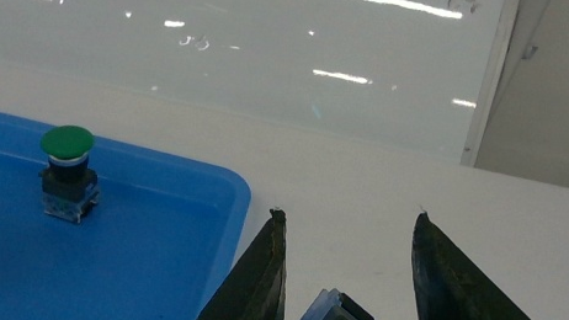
Width across the green button, please.
3.8 cm
what is distance between the tray near column 30, row 309 and the green button near column 65, row 143
12.2 cm
